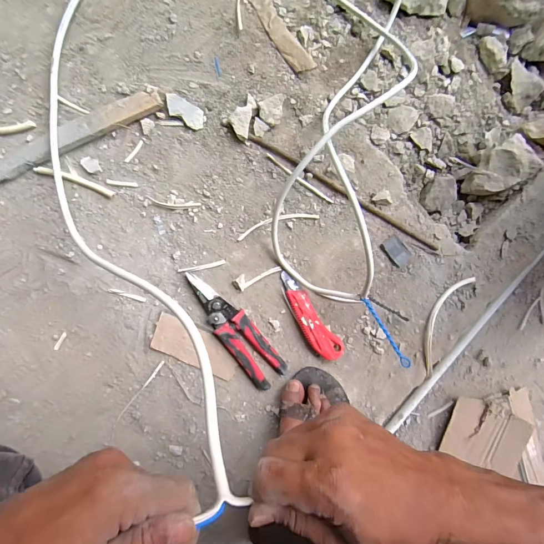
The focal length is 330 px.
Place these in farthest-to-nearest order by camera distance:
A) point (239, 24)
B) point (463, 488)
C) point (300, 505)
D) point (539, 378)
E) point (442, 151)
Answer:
point (539, 378) > point (442, 151) > point (239, 24) > point (463, 488) > point (300, 505)

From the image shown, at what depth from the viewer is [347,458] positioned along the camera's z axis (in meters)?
0.201

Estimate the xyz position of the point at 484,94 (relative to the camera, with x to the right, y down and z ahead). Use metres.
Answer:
(0.378, -0.317, 0.596)

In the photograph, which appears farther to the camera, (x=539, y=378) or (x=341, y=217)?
(x=539, y=378)

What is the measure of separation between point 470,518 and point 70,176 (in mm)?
577

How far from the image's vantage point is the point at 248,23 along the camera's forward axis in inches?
19.80

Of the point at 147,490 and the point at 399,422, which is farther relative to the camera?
the point at 399,422

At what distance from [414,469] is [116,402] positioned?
439 mm

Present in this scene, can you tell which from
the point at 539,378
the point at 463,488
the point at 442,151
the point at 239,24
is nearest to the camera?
the point at 463,488

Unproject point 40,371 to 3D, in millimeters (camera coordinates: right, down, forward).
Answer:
(-339, 145, 490)

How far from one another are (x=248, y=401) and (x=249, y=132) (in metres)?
0.420

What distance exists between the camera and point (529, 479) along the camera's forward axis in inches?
26.17

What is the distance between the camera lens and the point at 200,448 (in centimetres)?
52.5

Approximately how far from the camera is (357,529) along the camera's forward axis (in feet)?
0.611

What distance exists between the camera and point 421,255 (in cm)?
56.1

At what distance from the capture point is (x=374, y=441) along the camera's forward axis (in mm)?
223

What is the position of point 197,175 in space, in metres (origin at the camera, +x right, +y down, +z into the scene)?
(-0.112, -0.146, 0.506)

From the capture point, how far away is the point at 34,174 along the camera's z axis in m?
0.480

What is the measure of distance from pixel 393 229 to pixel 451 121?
22.2 centimetres

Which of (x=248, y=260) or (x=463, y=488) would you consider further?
(x=248, y=260)

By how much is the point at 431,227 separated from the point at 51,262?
0.598 meters

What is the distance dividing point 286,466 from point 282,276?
34.5cm

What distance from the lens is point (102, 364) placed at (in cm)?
50.2
